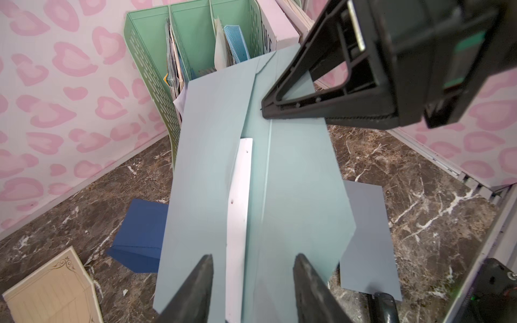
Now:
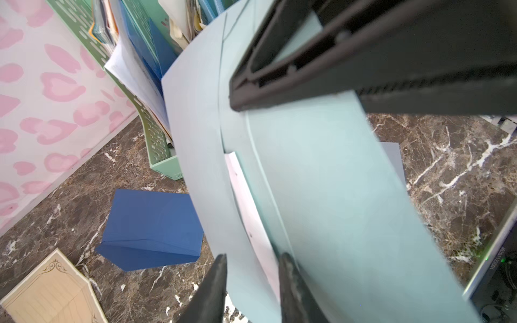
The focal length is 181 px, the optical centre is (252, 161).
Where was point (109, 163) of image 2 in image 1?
[130, 175]
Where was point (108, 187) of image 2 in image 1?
[125, 196]
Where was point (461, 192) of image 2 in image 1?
[435, 234]
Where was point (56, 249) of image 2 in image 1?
[70, 247]
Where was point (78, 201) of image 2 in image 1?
[96, 206]
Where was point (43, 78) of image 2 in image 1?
[99, 100]
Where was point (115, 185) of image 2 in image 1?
[133, 195]
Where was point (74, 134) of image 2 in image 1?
[106, 147]
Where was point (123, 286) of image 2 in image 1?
[125, 291]
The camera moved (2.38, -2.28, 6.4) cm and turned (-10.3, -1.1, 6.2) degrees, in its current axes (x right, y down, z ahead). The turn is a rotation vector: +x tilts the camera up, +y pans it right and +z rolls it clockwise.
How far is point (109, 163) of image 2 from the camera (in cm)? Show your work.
Same point in image 1: (130, 175)
Lens distortion: small
Corrected for the turn = (130, 175) rotated by (10.3, 1.1, -6.2) degrees = (136, 155)
Parallax in x = 136 - 109 = 27 px
Pixels from centre = 136 - 252 = -116 px
Depth = (focal length · move right - pixels from centre · move ahead) / parallax = (181 · 2.38 - (-116) · 6.4) / 27 = (430.78 - (-742.4)) / 27 = 1173.18 / 27 = 43.5 cm
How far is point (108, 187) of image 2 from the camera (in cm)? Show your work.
Same point in image 1: (125, 196)
Lens distortion: small
Corrected for the turn = (125, 196) rotated by (10.3, 1.1, -6.2) degrees = (136, 176)
Parallax in x = 136 - 108 = 28 px
Pixels from centre = 136 - 252 = -116 px
Depth = (focal length · move right - pixels from centre · move ahead) / parallax = (181 · 2.38 - (-116) · 6.4) / 28 = (430.78 - (-742.4)) / 28 = 1173.18 / 28 = 41.9 cm
